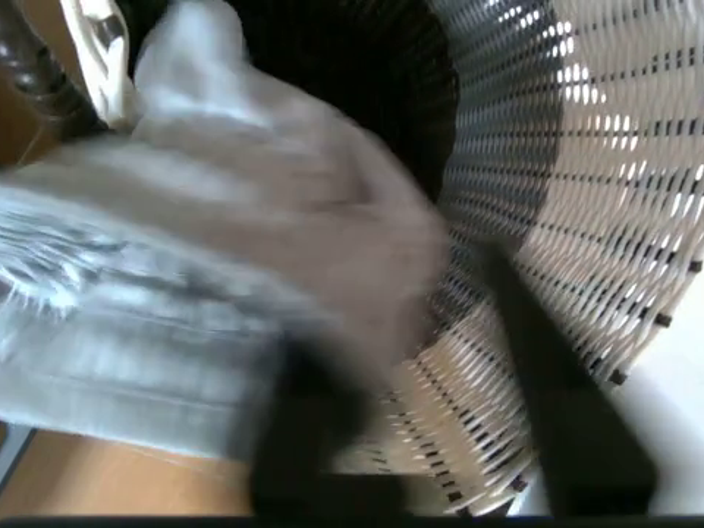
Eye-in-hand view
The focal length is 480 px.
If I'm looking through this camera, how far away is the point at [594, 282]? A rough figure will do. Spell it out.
thirty-two centimetres

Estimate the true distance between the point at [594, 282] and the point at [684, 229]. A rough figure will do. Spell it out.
seven centimetres

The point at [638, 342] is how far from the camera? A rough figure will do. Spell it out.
twenty-eight centimetres

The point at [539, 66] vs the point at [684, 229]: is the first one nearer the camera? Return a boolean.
false

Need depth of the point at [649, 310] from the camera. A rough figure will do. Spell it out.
twenty-eight centimetres

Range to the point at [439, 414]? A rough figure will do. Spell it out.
thirty-four centimetres

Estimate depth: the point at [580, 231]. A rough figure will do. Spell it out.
thirty-four centimetres

